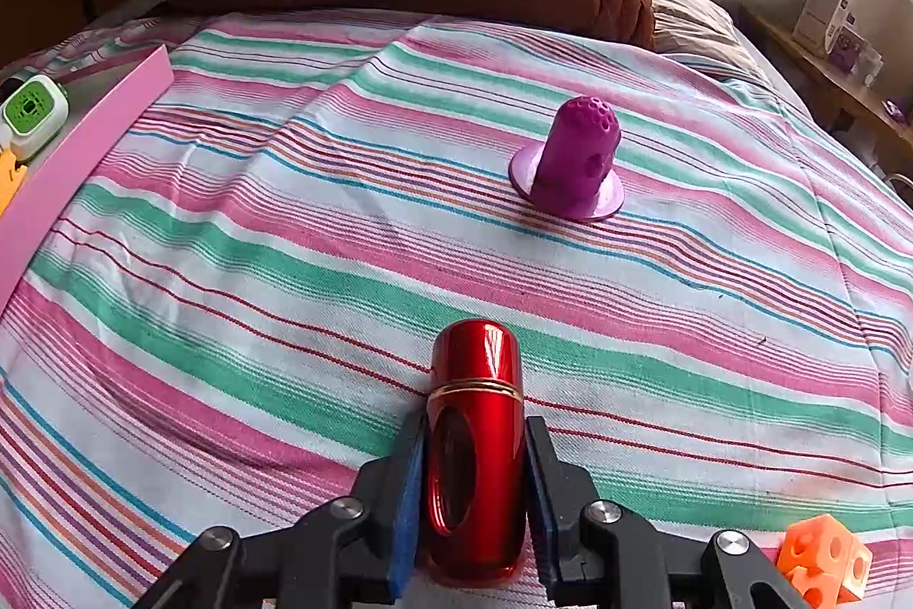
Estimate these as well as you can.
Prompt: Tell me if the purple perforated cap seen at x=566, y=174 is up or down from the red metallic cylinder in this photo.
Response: up

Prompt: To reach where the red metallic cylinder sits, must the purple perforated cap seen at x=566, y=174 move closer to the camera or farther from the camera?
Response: closer

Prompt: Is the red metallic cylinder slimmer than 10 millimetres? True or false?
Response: false

